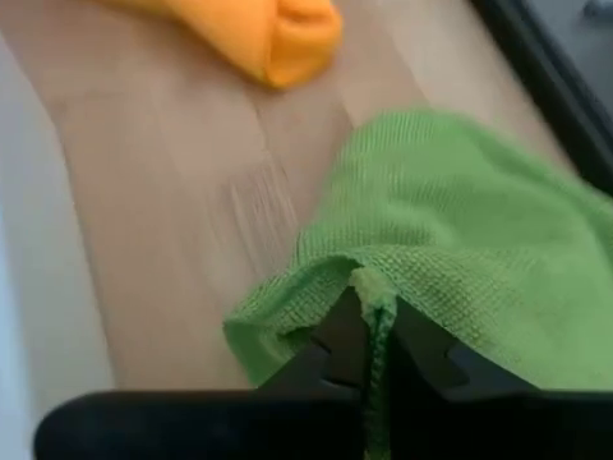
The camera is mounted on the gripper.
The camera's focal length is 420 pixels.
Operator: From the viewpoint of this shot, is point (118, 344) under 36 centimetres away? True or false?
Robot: true
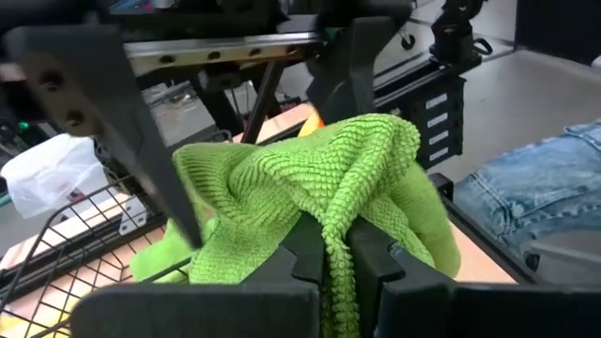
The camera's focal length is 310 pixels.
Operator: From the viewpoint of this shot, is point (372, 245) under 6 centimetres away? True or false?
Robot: false
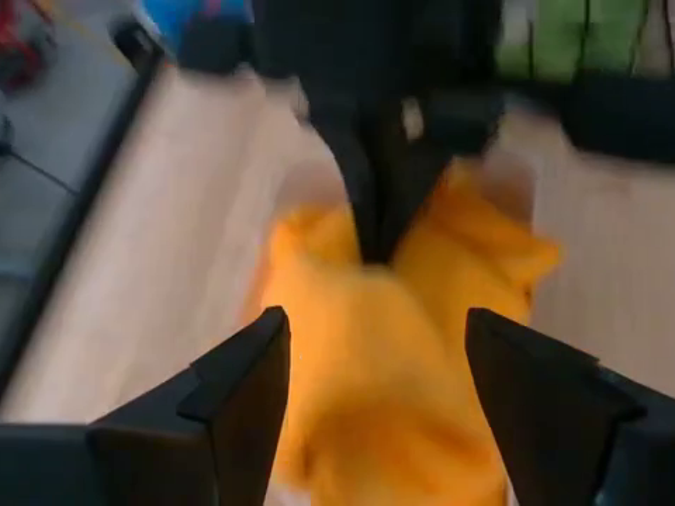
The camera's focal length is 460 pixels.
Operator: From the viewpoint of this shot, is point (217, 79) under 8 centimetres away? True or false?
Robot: false
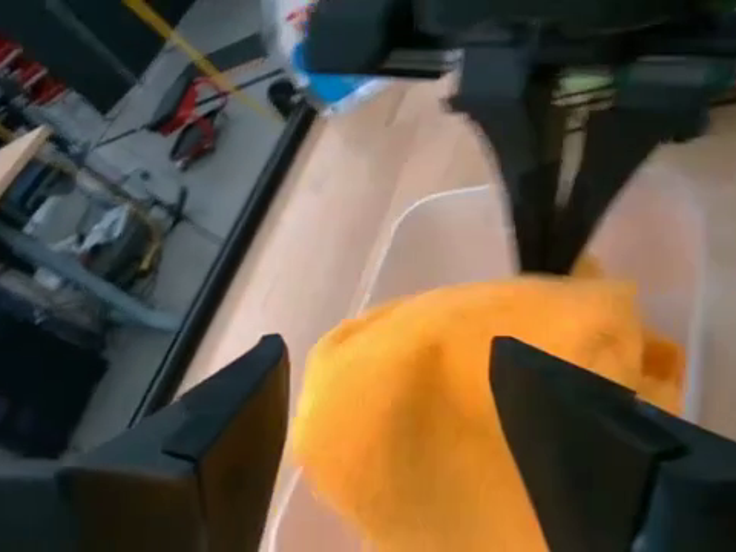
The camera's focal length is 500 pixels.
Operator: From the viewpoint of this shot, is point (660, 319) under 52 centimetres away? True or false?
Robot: true
